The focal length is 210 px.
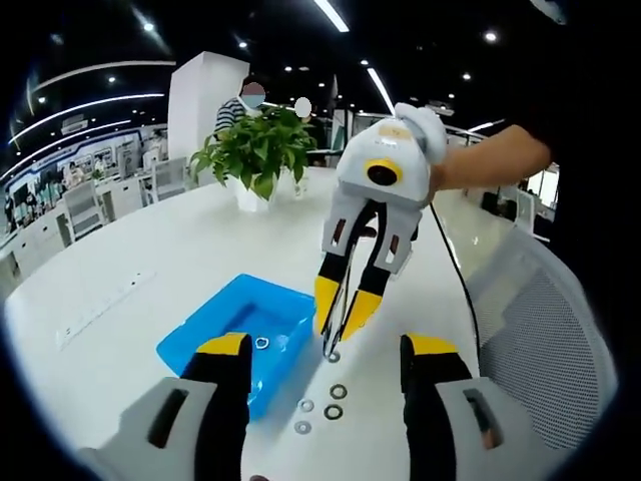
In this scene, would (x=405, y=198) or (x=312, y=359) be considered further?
(x=312, y=359)

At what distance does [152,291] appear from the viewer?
285 millimetres

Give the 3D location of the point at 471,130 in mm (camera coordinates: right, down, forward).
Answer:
(4105, -3097, 4269)

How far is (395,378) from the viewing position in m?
0.199

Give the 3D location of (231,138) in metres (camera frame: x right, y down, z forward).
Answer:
(-0.270, -0.299, 0.523)

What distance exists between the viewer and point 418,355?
0.265 ft

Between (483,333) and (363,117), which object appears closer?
(483,333)

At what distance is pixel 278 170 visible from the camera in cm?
59.0

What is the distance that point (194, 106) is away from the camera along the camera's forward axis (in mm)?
2145

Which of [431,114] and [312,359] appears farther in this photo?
[312,359]

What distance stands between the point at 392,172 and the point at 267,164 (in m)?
0.494

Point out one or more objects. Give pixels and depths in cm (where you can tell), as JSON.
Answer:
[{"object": "washer", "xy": [334, 358]}, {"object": "container", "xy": [231, 322], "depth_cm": 25.5}, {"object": "tweezers", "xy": [336, 326], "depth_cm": 17.5}]

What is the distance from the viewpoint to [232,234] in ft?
1.665

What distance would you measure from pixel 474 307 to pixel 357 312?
322mm

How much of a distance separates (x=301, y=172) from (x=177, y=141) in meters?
3.186

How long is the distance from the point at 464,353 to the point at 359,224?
0.237m

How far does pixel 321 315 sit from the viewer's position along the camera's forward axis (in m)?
0.168

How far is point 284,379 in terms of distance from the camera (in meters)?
0.195
